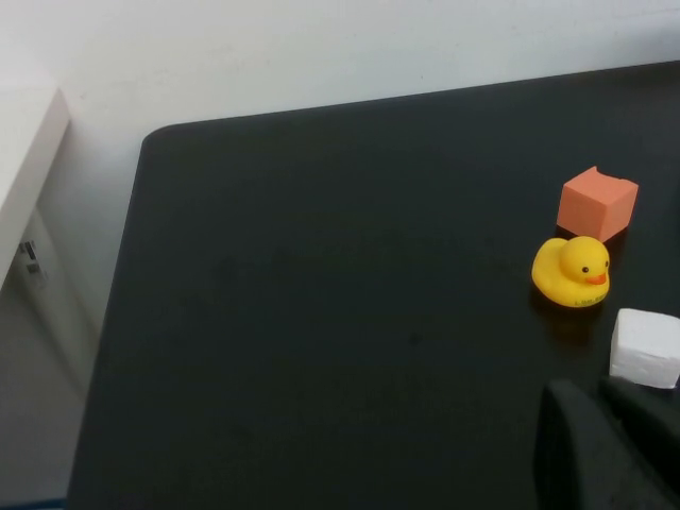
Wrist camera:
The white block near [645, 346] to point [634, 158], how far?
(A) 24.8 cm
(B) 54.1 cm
A
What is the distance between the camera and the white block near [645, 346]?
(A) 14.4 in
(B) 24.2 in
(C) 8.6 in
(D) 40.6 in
A
